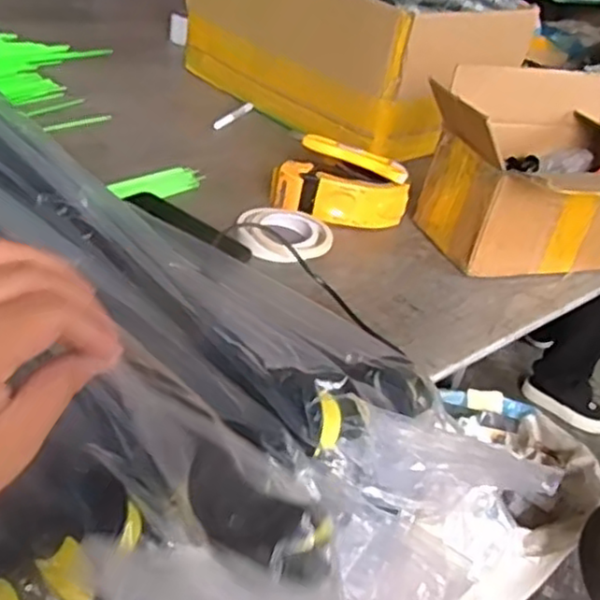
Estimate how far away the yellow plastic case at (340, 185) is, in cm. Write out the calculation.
Endpoints: (274, 169), (405, 211)
Actual size ≈ 17.6 cm
Size in the image = √((405 - 274)² + (211 - 169)²) = 138 px
Focal length ≈ 690 px
Depth = focal length · actual size / size in the image = 690 · 17.6 / 138 = 88.0 cm
